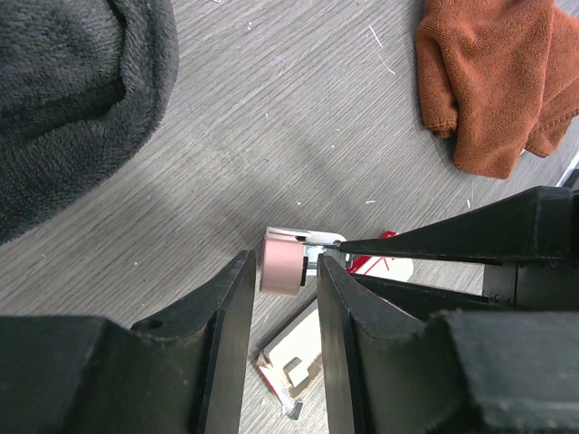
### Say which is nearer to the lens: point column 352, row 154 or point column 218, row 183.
point column 218, row 183

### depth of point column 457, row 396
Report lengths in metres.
approx. 0.035m

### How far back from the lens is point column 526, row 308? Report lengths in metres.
approx. 0.135m

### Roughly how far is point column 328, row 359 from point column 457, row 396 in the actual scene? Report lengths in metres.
approx. 0.073m

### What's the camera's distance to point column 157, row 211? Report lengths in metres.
approx. 0.176m

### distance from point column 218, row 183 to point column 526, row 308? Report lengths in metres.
approx. 0.151m

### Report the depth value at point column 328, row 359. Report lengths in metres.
approx. 0.104m

